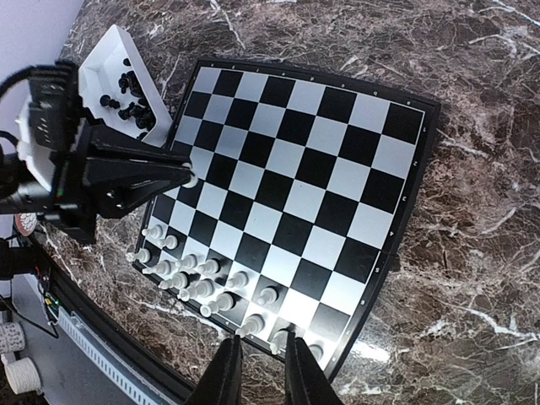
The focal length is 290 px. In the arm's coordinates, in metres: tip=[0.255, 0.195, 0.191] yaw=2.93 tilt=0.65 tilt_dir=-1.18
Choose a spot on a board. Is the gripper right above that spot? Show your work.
Board: at (308, 159)
Spot straight below the gripper: (337, 274)
Error right in the image ≈ -0.025 m
Error up in the image ≈ 0.104 m
Image right, in the arm's axes = (cos(yaw), sin(yaw)) = (cos(2.93), sin(2.93)) = (-0.978, 0.210)
Image up, in the arm's axes = (-sin(yaw), cos(yaw)) = (-0.210, -0.978)
Move = error right × image right + error up × image up = -0.025 × (-0.978, 0.210) + 0.104 × (-0.210, -0.978) = (0.003, -0.107) m
Target = tip + move = (0.255, 0.195) + (0.003, -0.107) = (0.258, 0.088) m
Distance to move = √(0.003² + (-0.107)²) = 0.107 m
Lined up (within 0.02 m)? 0.107 ≥ 0.02, so no
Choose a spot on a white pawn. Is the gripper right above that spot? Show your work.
White pawn: at (224, 303)
Spot straight below the gripper: (337, 274)
Error right in the image ≈ -0.111 m
Error up in the image ≈ -0.034 m
Image right, in the arm's axes = (cos(yaw), sin(yaw)) = (cos(2.93), sin(2.93)) = (-0.978, 0.210)
Image up, in the arm's axes = (-sin(yaw), cos(yaw)) = (-0.210, -0.978)
Move = error right × image right + error up × image up = -0.111 × (-0.978, 0.210) + (-0.034) × (-0.210, -0.978) = (0.116, 0.010) m
Target = tip + move = (0.255, 0.195) + (0.116, 0.010) = (0.371, 0.205) m
Distance to move = √(0.116² + 0.010²) = 0.116 m
Lined up (within 0.02 m)? 0.116 ≥ 0.02, so no
